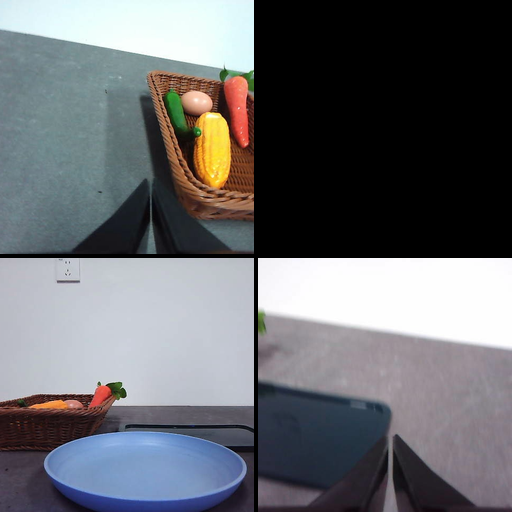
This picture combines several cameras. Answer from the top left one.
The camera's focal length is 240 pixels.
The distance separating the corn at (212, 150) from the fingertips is 17.6 centimetres.
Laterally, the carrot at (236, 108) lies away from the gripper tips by 14.6 centimetres to the right.
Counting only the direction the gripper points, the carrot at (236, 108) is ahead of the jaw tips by 29.2 centimetres.
